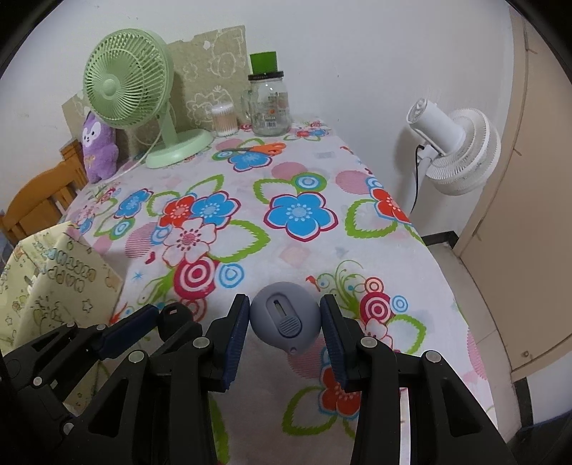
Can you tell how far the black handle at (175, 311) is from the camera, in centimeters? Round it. 14
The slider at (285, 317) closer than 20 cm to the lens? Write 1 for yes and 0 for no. 1
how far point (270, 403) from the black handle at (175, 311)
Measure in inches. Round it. 4
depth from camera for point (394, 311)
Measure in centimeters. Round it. 16
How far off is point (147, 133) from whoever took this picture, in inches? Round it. 19
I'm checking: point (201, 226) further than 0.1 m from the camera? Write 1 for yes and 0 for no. 1
